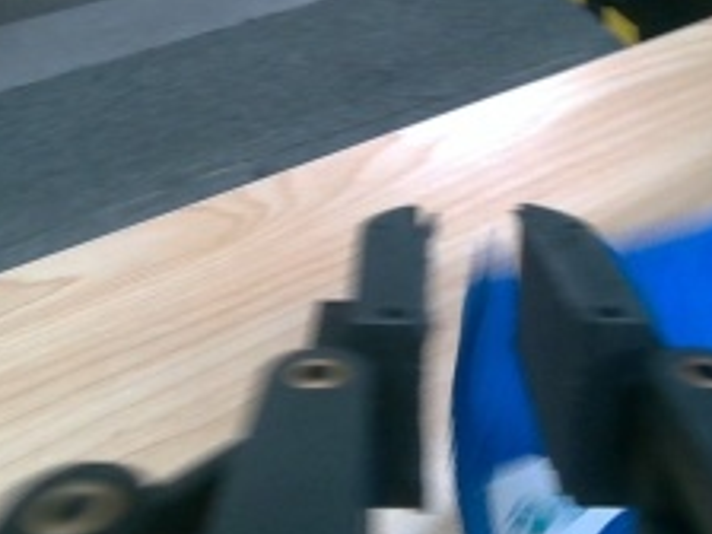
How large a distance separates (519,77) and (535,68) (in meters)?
0.045

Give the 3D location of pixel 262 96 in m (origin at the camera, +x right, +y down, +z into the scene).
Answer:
(-0.163, -0.300, 1.206)

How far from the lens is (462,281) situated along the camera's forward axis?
0.281 meters

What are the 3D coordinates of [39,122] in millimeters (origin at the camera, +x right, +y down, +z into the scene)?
(-537, -248, 1188)

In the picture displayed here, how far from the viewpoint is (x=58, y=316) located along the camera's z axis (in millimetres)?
278

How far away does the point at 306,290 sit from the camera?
28.0 centimetres

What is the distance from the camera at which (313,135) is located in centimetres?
114.8

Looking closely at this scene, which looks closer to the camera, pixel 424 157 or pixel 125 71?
pixel 424 157

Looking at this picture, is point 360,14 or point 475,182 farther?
point 360,14

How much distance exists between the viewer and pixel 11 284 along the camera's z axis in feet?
0.942

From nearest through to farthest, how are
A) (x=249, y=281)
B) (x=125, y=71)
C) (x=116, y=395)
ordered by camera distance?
1. (x=116, y=395)
2. (x=249, y=281)
3. (x=125, y=71)

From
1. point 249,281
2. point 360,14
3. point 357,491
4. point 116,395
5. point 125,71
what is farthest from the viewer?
point 360,14

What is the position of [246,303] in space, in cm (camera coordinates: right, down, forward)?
(-4.3, 1.4, 27.8)

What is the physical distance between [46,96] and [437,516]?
120.7 cm

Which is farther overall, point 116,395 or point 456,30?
point 456,30

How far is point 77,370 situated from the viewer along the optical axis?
0.867 feet

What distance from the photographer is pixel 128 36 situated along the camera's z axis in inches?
51.70

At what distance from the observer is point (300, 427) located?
0.206 feet

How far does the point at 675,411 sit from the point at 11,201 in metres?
1.176

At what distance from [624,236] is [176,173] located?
3.024 ft

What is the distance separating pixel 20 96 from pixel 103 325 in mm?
1117

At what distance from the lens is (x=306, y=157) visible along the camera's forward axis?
1120 millimetres
